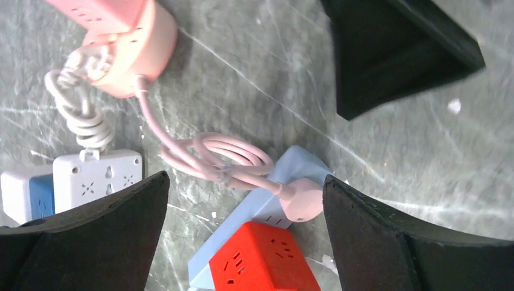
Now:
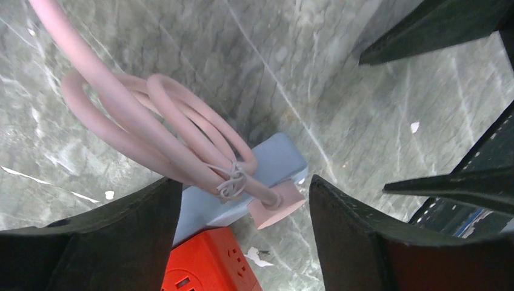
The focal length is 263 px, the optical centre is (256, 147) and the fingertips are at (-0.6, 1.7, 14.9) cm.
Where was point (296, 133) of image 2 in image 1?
[323, 145]
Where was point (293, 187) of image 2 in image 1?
[310, 184]
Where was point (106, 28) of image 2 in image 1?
[194, 116]
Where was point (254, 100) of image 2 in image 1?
[282, 130]
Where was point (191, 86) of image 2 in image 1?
[240, 134]
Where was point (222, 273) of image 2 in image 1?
[258, 251]
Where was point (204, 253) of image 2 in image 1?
[247, 235]
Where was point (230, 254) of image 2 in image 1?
[274, 242]
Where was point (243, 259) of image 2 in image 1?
[294, 252]
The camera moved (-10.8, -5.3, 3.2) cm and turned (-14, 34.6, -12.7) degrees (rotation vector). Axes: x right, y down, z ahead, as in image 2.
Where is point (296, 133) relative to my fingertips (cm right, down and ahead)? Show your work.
Same point in image 1: (323, 145)
Lens distortion: small
Without the rotation = (323, 145) rotated by (14, -34.6, 12.7) degrees = (165, 74)
Parallax in x = 165 - 296 = -131 px
Pixels from centre = 165 - 256 = -91 px
Depth = (focal length · move right - pixels from centre · move ahead) / parallax = (263 · (-10.8) - (-91) · 3.2) / (-131) = (-2840.4 - (-291.2)) / (-131) = -2549.2 / (-131) = 19.5 cm
Right of the camera = (x - centre x) · depth / focal length = (296 - 256) · 19.5 / 263 = 3.0 cm
Down from the camera = (y - centre y) · depth / focal length = (133 - 147) · 19.5 / 263 = -1.0 cm
Offset = (right, down, depth) - fingertips = (3.0, -1.0, 19.5) - (-0.6, 1.7, 14.9) = (3.6, -2.7, 4.6) cm
Is that point where the fingertips would close? no
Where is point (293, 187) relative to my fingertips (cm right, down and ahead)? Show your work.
Same point in image 1: (310, 184)
Lens distortion: small
Without the rotation = (310, 184) rotated by (14, -34.6, 12.7) degrees = (142, 111)
Parallax in x = 142 - 293 = -151 px
Pixels from centre = 142 - 256 = -114 px
Depth = (focal length · move right - pixels from centre · move ahead) / parallax = (263 · (-10.8) - (-114) · 3.2) / (-151) = (-2840.4 - (-364.8)) / (-151) = -2475.6 / (-151) = 16.4 cm
Right of the camera = (x - centre x) · depth / focal length = (293 - 256) · 16.4 / 263 = 2.3 cm
Down from the camera = (y - centre y) · depth / focal length = (187 - 147) · 16.4 / 263 = 2.5 cm
Offset = (right, down, depth) - fingertips = (2.3, 2.5, 16.4) - (-0.6, 1.7, 14.9) = (2.9, 0.8, 1.5) cm
Is that point where the fingertips would close? maybe
